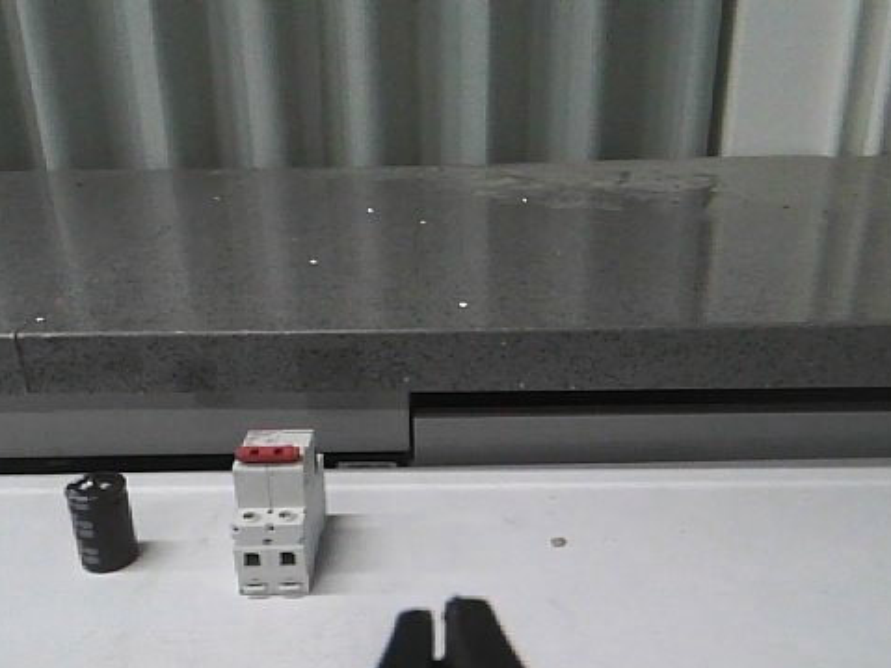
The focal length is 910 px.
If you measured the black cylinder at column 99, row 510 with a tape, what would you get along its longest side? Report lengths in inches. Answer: 2.0
